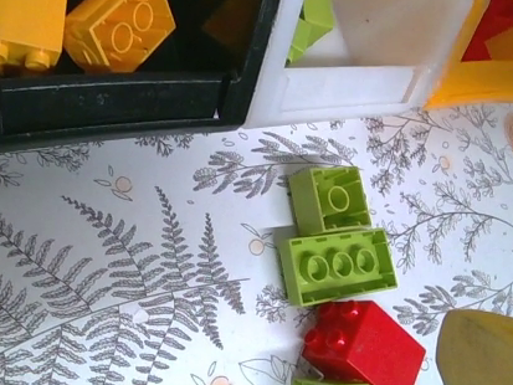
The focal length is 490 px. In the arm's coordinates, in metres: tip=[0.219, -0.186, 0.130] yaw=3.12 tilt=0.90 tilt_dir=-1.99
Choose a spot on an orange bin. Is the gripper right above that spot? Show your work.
Orange bin: pixel (501, 77)
Spot straight below the gripper: (69, 336)
Error right in the image ~ 0.250 m
Error up in the image ~ 0.150 m
Image right, in the arm's axes = (cos(yaw), sin(yaw)) = (cos(3.12), sin(3.12)) = (-1.000, 0.022)
Image up, in the arm's axes = (-sin(yaw), cos(yaw)) = (-0.022, -1.000)
Move = error right * image right + error up * image up = 0.250 * (-1.000, 0.022) + 0.150 * (-0.022, -1.000) = (-0.253, -0.144) m
Target = tip + move = (0.219, -0.186) + (-0.253, -0.144) = (-0.034, -0.330) m
Length of the move = sqrt((-0.253)**2 + (-0.144)**2) = 0.291 m
Lined up (within 0.02 m)? 0.291 >= 0.02, so no
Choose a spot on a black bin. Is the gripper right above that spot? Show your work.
Black bin: pixel (98, 114)
Spot straight below the gripper: (69, 336)
Error right in the image ~ -0.003 m
Error up in the image ~ 0.080 m
Image right, in the arm's axes = (cos(yaw), sin(yaw)) = (cos(3.12), sin(3.12)) = (-1.000, 0.022)
Image up, in the arm's axes = (-sin(yaw), cos(yaw)) = (-0.022, -1.000)
Move = error right * image right + error up * image up = -0.003 * (-1.000, 0.022) + 0.080 * (-0.022, -1.000) = (0.001, -0.080) m
Target = tip + move = (0.219, -0.186) + (0.001, -0.080) = (0.220, -0.266) m
Length of the move = sqrt(0.001**2 + (-0.080)**2) = 0.080 m
Lined up (within 0.02 m)? 0.080 >= 0.02, so no
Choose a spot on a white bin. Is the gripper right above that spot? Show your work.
White bin: pixel (345, 88)
Spot straight below the gripper: (69, 336)
Error right in the image ~ 0.121 m
Error up in the image ~ 0.116 m
Image right, in the arm's axes = (cos(yaw), sin(yaw)) = (cos(3.12), sin(3.12)) = (-1.000, 0.022)
Image up, in the arm's axes = (-sin(yaw), cos(yaw)) = (-0.022, -1.000)
Move = error right * image right + error up * image up = 0.121 * (-1.000, 0.022) + 0.116 * (-0.022, -1.000) = (-0.124, -0.113) m
Target = tip + move = (0.219, -0.186) + (-0.124, -0.113) = (0.095, -0.299) m
Length of the move = sqrt((-0.124)**2 + (-0.113)**2) = 0.168 m
Lined up (within 0.02 m)? 0.168 >= 0.02, so no
